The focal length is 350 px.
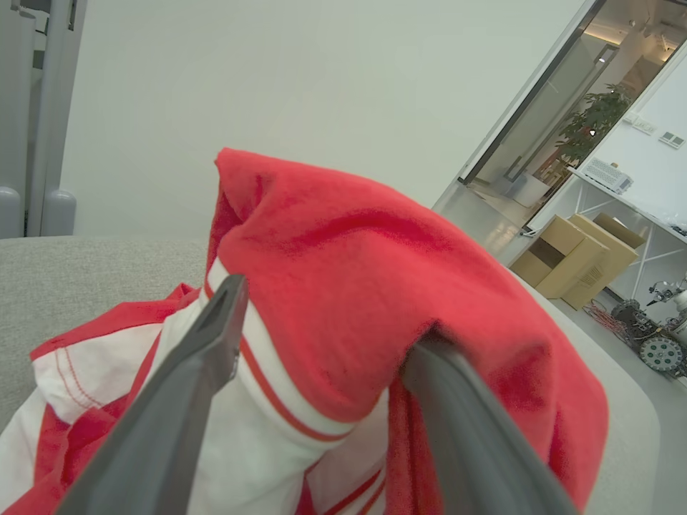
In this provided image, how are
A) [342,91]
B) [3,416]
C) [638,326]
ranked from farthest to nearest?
[638,326]
[342,91]
[3,416]

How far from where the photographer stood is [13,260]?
0.245 meters

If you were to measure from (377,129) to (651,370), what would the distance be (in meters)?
2.735

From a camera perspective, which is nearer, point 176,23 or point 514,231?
point 176,23

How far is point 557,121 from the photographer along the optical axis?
4281 millimetres

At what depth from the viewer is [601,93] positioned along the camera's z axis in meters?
4.014

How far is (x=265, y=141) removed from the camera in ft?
2.097

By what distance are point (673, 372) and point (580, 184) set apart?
5.545 feet

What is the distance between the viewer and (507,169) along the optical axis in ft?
15.271

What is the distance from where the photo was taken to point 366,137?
780 millimetres

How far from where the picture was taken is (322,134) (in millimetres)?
703

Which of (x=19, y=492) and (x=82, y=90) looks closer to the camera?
(x=19, y=492)

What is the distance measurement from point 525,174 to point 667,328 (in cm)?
258.4

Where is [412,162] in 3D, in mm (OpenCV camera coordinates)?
(176, -245, 931)

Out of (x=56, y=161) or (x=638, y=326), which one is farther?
(x=638, y=326)

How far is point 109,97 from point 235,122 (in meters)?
0.193

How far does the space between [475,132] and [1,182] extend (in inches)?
40.78

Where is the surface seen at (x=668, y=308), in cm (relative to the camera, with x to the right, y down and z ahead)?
(225.3, 35.6, 262.7)

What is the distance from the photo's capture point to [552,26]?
2.838 ft

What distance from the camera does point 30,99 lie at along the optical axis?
0.396 meters

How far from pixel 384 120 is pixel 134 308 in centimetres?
69.8

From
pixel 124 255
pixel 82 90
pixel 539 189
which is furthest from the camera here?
pixel 539 189

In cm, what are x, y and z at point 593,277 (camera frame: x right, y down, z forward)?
(147.3, 11.6, 222.7)
